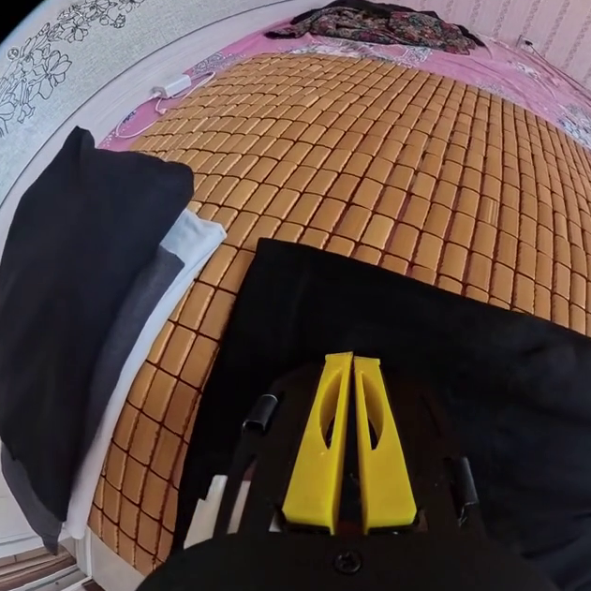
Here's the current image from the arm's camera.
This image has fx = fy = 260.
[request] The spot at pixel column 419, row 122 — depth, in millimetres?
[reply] 301
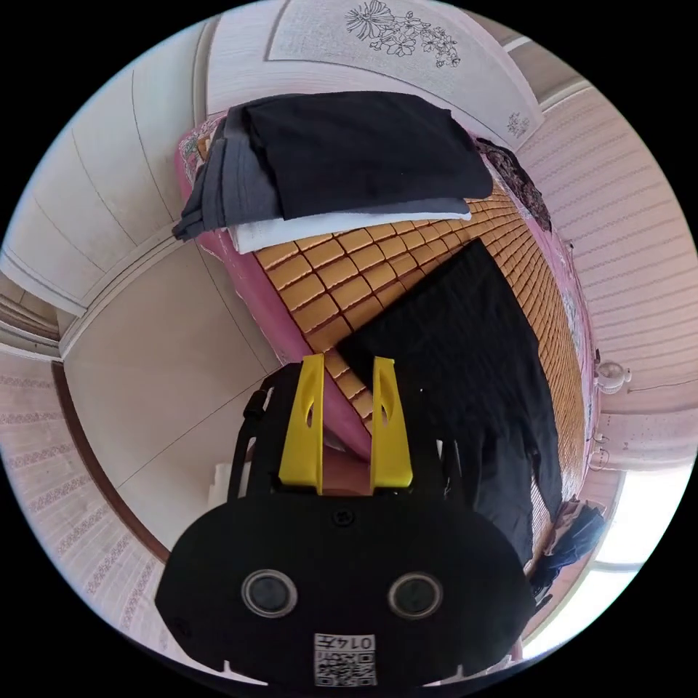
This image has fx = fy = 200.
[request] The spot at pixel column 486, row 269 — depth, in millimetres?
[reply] 273
